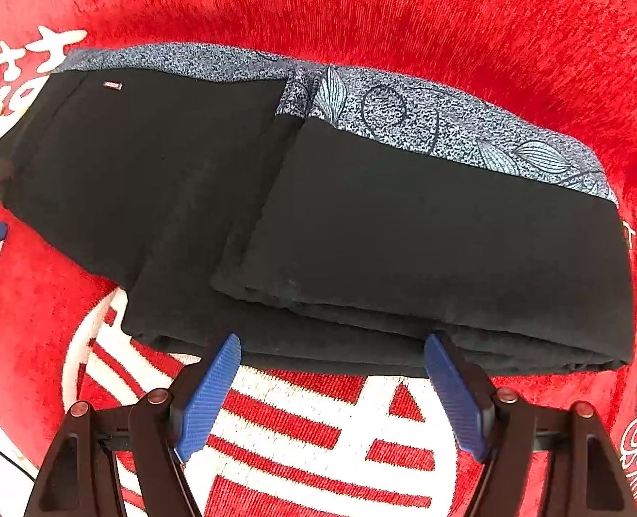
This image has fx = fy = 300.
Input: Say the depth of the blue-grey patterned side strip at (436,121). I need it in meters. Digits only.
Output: 0.143
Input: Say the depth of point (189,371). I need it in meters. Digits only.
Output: 0.086
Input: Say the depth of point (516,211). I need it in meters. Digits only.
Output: 0.127
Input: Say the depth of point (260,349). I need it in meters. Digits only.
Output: 0.129
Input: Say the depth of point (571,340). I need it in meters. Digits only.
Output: 0.101
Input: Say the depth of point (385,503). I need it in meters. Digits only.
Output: 0.132
